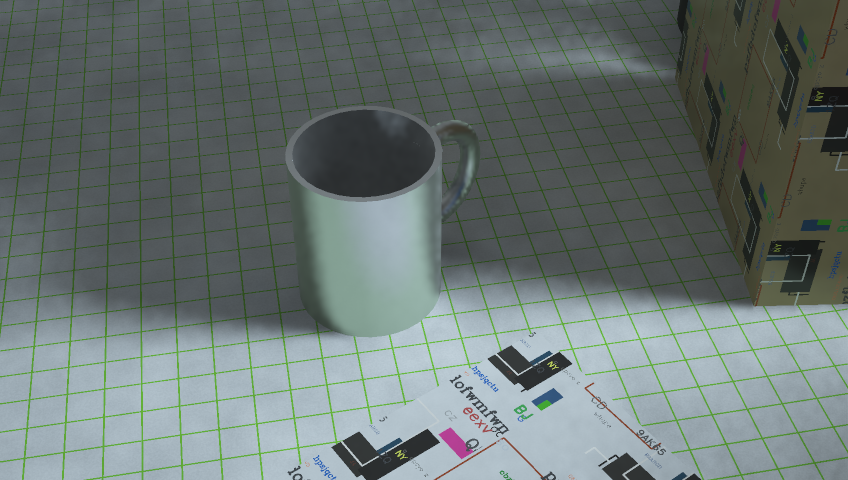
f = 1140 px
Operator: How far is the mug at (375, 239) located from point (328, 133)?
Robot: ~6.5cm
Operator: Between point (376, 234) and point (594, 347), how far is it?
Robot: ~11.6cm
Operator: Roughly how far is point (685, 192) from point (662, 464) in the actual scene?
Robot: ~18.0cm
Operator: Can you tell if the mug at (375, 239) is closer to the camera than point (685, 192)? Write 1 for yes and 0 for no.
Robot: 1
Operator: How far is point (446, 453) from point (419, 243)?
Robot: ~9.1cm
